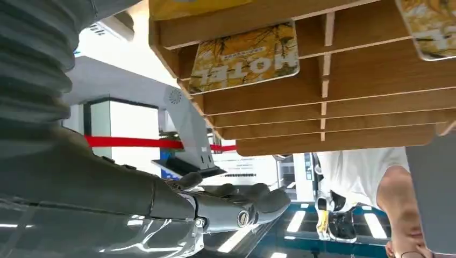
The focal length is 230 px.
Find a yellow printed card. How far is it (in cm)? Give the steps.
Location: (247, 58)
Edge pixels: (192, 69), (297, 47)
Size in the image = √((297 - 192)² + (69 - 47)²) = 107 px
Real size ≈ 5.3 cm
Distance = focal length · real size / size in the image = 230 · 5.3 / 107 = 11.4 cm
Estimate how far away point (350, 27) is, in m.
0.131
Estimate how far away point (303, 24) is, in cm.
14.1
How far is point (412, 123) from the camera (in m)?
0.195
